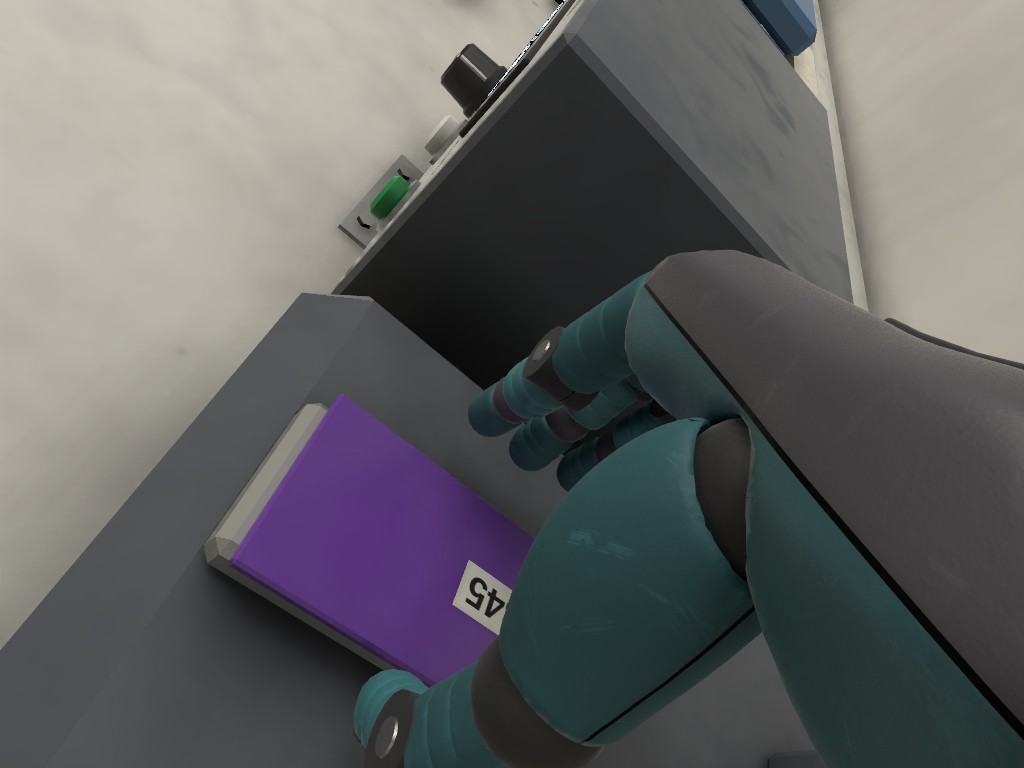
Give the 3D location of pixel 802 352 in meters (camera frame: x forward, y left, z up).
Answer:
(0.081, -0.035, 0.004)

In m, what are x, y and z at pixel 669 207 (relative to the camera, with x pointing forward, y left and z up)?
(0.236, -0.055, 0.062)

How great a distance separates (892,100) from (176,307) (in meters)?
1.156

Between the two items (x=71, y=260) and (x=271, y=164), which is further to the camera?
(x=271, y=164)

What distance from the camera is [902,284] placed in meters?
0.771

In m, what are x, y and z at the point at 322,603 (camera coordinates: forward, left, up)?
(0.157, 0.044, -0.051)

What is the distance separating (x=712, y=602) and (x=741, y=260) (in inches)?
2.42

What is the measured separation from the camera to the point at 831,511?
63 millimetres

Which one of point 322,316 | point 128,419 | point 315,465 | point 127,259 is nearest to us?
point 315,465

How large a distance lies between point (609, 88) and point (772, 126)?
0.449 feet

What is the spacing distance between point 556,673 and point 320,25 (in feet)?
1.534

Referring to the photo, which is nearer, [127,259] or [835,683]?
[835,683]

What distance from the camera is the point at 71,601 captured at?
154 millimetres

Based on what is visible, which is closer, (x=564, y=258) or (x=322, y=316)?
(x=322, y=316)

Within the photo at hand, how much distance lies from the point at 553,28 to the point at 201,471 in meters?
0.222

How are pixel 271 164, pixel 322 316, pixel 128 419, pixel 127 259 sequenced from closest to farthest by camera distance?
pixel 322 316 → pixel 128 419 → pixel 127 259 → pixel 271 164

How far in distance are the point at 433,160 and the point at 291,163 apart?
80 mm

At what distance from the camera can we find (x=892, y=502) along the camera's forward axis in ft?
0.196

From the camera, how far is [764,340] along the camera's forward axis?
3.44 inches

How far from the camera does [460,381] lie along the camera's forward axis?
0.243m

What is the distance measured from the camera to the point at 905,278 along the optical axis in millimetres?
774

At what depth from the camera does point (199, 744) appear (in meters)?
0.145

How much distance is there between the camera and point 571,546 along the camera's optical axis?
87mm
